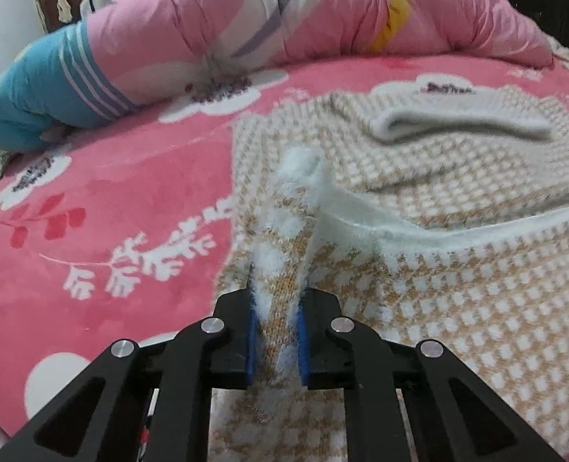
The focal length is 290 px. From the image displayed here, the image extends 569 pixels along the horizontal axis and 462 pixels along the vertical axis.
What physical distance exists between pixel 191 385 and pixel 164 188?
24.7 cm

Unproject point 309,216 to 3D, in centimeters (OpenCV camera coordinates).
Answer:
(0.9, -0.5, 10.2)

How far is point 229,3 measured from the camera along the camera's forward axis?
35.3 cm

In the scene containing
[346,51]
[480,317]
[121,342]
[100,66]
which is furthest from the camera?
[346,51]

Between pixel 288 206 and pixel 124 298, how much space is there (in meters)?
0.154

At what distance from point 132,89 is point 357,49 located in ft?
1.407

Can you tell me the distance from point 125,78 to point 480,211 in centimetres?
51.5

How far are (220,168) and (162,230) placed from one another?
0.293 ft

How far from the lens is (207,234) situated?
218 millimetres

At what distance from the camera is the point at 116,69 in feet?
1.195

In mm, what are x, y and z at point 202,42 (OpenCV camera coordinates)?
(-138, -314, 404)

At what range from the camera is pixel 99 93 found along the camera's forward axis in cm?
38.7

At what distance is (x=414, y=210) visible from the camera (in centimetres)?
16.3

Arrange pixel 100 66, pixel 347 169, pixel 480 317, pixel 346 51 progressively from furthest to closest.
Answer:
pixel 346 51 > pixel 100 66 > pixel 347 169 > pixel 480 317

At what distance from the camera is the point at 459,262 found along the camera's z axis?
133 millimetres

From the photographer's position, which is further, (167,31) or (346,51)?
(346,51)

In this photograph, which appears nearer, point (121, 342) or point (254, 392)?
point (121, 342)

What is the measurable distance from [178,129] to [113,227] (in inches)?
7.70

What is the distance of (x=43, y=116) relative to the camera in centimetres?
40.4

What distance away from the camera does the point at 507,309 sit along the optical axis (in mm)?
112

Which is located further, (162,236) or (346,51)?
(346,51)

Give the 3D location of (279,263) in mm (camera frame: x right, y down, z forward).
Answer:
(-2, 11, 98)

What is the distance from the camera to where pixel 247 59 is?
0.454 meters
